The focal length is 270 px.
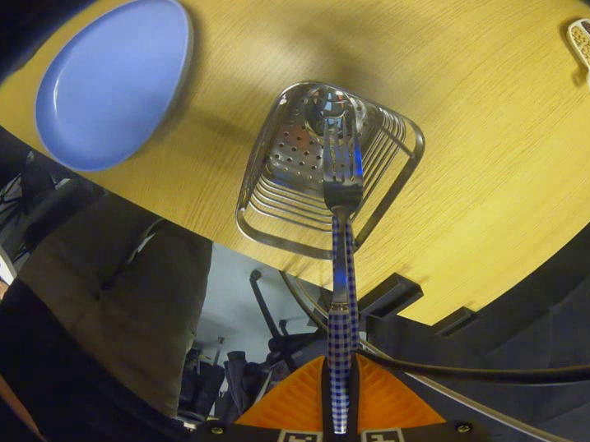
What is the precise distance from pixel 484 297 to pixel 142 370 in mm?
502

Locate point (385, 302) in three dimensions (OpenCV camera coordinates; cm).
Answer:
(10.9, 11.4, 30.2)

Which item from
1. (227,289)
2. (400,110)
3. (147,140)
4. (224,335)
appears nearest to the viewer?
(400,110)

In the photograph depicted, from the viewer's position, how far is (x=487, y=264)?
0.929ft

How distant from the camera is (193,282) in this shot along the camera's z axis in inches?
17.91

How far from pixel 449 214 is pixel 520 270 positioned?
19.8 centimetres

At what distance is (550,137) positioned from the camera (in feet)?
0.576

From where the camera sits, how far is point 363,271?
0.295m

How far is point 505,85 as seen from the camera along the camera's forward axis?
0.158 m

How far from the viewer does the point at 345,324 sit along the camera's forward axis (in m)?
0.123

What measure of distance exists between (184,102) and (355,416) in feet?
0.863

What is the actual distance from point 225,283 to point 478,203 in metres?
1.093

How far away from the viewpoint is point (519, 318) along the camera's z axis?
20.52 inches

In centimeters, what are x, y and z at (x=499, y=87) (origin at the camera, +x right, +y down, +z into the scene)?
(17.1, -15.0, 16.2)

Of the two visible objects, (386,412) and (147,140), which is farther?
(147,140)

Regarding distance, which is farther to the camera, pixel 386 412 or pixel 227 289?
pixel 227 289

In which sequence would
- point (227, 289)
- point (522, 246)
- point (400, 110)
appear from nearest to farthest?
point (400, 110) < point (522, 246) < point (227, 289)

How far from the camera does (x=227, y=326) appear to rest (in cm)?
128.9

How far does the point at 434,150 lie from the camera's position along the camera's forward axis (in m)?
0.210

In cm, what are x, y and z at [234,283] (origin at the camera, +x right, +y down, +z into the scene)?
(-27.7, 30.9, 114.7)

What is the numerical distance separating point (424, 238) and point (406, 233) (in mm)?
23

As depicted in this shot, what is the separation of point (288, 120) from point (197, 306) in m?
0.390

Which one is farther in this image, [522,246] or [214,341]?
[214,341]
